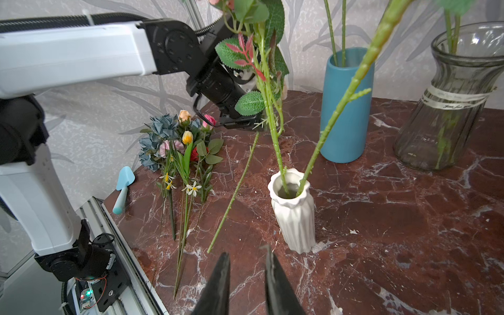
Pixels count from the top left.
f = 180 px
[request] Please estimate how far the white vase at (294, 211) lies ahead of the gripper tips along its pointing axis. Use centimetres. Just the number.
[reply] 11.1
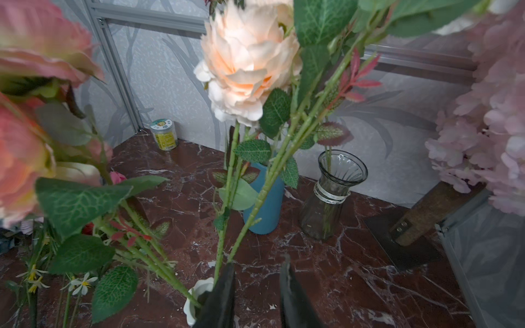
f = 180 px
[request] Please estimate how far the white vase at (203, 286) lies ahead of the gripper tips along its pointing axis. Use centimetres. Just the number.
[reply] 8.9
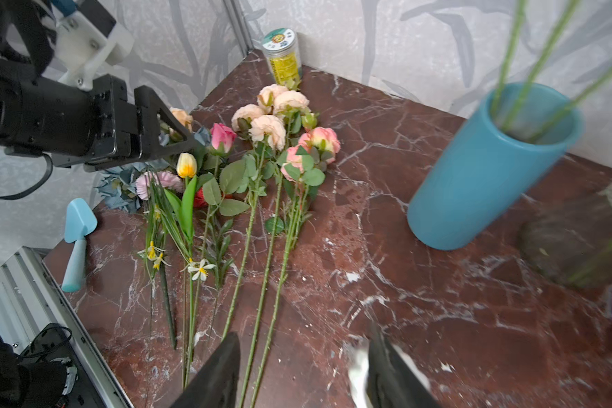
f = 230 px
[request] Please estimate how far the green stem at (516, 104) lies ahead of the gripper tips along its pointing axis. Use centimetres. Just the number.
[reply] 15.4
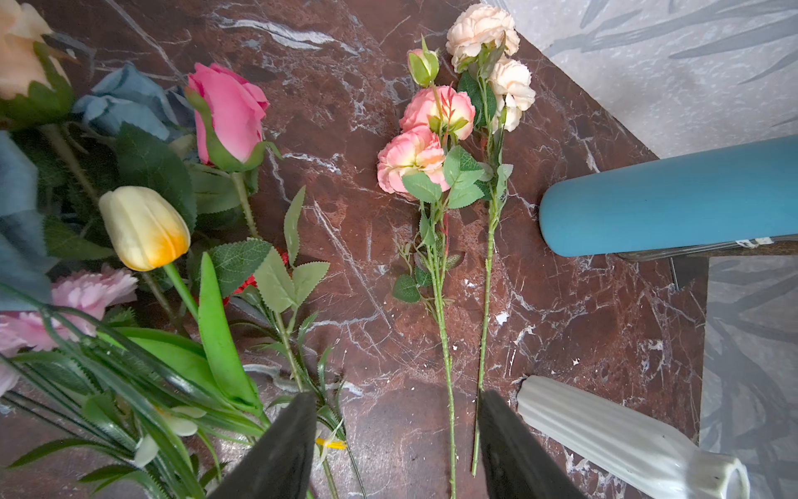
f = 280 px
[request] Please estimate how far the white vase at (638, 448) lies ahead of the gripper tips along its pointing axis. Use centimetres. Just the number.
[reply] 8.0
